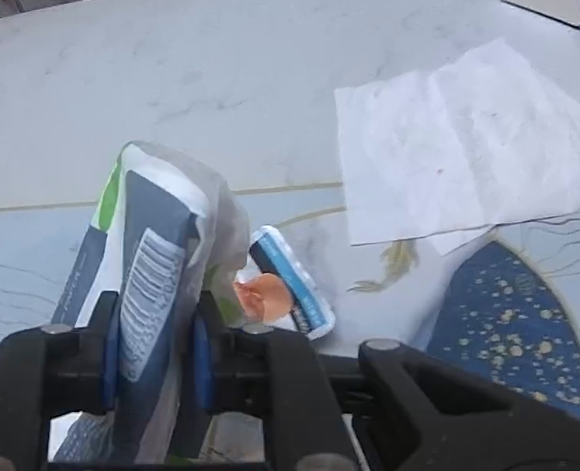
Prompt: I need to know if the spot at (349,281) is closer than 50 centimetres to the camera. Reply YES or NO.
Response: YES

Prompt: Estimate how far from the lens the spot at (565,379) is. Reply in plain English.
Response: Somewhere near 27.7 centimetres.

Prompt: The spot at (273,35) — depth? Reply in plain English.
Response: Looks like 49.2 centimetres.

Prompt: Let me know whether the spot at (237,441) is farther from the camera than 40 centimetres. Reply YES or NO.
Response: NO

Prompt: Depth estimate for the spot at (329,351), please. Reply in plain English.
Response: Close to 30.8 centimetres.

